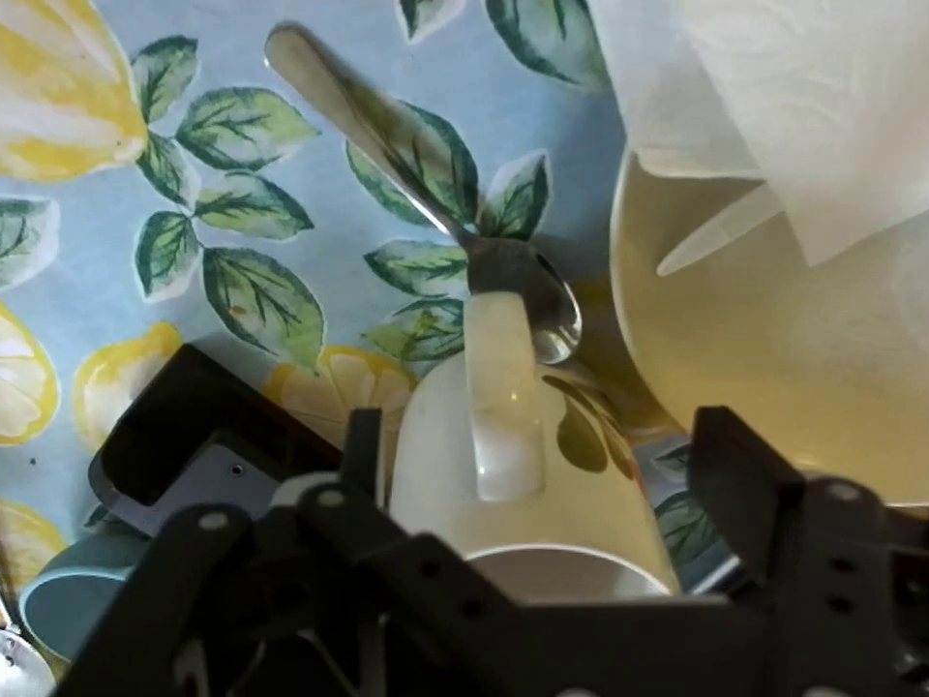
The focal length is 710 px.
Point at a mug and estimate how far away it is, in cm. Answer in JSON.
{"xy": [516, 482], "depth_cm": 17.3}
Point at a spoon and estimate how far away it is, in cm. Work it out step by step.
Pixel: (507, 267)
Edges: (270, 33), (577, 345)
Span in the image = √((577 − 270)² + (345 − 33)²) = 438 px
Physical span ≈ 13.1 cm
Distance from the camera = focal length × physical span ÷ span in the image = 710 × 13.1 ÷ 438 = 21.2 cm
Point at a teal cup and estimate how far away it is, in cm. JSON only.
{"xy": [73, 589], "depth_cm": 28.1}
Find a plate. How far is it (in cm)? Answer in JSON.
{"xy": [769, 337], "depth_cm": 23.4}
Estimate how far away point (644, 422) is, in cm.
26.5
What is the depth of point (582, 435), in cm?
20.4
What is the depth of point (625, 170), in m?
0.19
